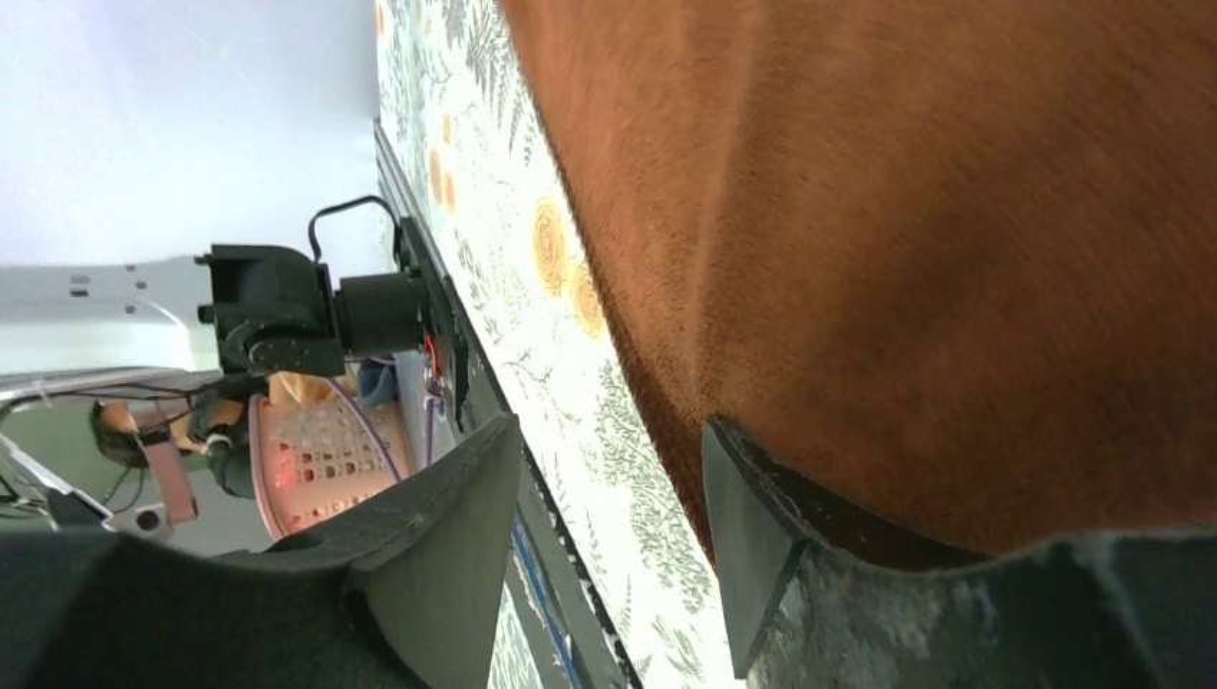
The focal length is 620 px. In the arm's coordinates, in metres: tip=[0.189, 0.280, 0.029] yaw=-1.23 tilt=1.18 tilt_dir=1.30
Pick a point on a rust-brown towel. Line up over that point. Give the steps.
Rust-brown towel: at (893, 185)
Spot straight below the gripper: (700, 405)
Error right in the picture: about 0.051 m
Error up in the picture: about 0.057 m
Picture right, in the arm's axes = (cos(yaw), sin(yaw)) = (cos(-1.23), sin(-1.23)) = (0.334, -0.942)
Picture up, in the arm's axes = (-sin(yaw), cos(yaw)) = (0.942, 0.334)
Move = error right * picture right + error up * picture up = 0.051 * (0.334, -0.942) + 0.057 * (0.942, 0.334) = (0.071, -0.029) m
Goal = tip + move = (0.189, 0.280) + (0.071, -0.029) = (0.260, 0.251) m
Distance to move = sqrt(0.071^2 + (-0.029)^2) = 0.077 m
Lined up before the move (within 0.02 m)? 0.077 >= 0.02, so no
